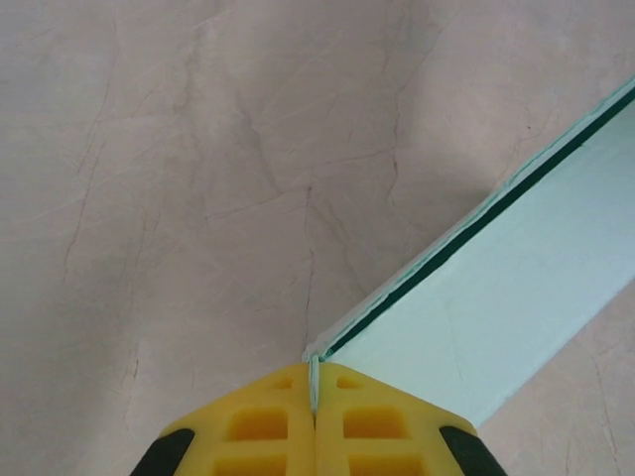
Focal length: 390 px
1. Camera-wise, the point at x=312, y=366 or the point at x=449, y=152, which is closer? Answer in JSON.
{"result": "point at x=312, y=366"}
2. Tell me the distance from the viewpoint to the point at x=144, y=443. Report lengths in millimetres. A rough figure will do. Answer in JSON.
{"result_mm": 180}
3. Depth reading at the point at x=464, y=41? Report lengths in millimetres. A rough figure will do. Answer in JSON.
{"result_mm": 255}
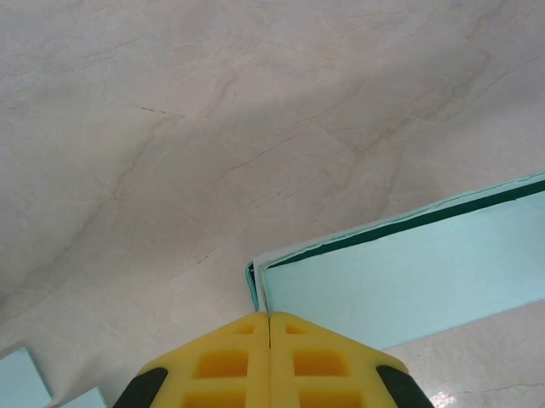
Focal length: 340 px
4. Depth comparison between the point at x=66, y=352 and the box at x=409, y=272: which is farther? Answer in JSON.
{"result": "point at x=66, y=352"}
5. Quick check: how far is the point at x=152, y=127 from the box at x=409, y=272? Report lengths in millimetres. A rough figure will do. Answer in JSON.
{"result_mm": 194}
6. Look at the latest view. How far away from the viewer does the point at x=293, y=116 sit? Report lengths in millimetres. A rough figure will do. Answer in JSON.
{"result_mm": 249}
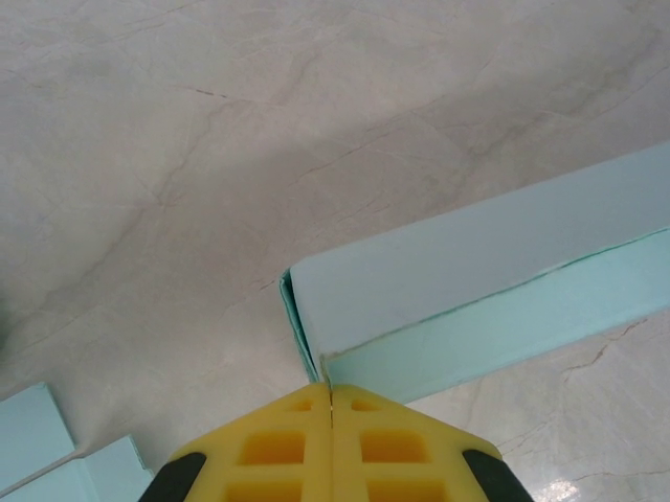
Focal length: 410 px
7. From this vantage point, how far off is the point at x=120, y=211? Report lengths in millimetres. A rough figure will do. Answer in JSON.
{"result_mm": 214}
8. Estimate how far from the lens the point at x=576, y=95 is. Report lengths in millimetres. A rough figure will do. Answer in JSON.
{"result_mm": 243}
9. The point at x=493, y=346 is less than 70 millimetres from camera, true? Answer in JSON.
{"result": false}
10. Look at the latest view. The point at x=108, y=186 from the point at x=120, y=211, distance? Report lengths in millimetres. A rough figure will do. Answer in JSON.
{"result_mm": 16}
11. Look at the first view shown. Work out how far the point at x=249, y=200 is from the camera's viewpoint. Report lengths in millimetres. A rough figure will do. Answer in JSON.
{"result_mm": 210}
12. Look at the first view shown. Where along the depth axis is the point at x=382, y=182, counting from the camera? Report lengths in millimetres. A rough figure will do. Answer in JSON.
{"result_mm": 226}
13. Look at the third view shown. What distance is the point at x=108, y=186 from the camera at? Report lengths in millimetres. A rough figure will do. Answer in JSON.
{"result_mm": 216}
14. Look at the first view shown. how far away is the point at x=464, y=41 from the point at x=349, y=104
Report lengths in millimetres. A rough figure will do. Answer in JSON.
{"result_mm": 97}
